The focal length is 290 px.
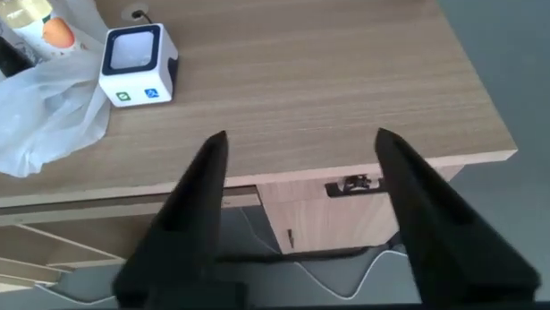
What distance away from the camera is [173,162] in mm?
394

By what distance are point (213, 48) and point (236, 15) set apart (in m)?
0.090

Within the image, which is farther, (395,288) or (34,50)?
(395,288)

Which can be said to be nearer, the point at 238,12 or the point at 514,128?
the point at 238,12

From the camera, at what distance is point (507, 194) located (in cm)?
104.3

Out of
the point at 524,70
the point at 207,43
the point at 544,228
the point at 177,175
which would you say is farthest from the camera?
the point at 524,70

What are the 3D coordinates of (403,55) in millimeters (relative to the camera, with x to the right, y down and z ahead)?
(203, -158, 458)

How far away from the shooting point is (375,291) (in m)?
1.006

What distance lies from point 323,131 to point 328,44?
16.9 centimetres

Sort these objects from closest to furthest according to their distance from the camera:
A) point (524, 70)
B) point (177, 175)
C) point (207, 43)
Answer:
1. point (177, 175)
2. point (207, 43)
3. point (524, 70)

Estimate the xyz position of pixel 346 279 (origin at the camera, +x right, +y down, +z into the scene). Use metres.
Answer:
(0.251, 0.438, 1.022)

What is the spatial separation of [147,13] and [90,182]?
1.138 ft

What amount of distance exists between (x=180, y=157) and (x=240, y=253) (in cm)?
67.8

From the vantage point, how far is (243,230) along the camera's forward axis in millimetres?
1023

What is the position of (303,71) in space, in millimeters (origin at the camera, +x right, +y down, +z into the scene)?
(44, -130, 453)

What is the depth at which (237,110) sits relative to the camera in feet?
1.396

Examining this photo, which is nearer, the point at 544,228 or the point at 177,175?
the point at 177,175

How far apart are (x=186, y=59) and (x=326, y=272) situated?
867 millimetres

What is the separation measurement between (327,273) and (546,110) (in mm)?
1111

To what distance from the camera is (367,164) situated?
1.243ft

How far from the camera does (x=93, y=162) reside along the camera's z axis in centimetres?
39.9

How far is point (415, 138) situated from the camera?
1.275 ft

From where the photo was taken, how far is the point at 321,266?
1.049 meters
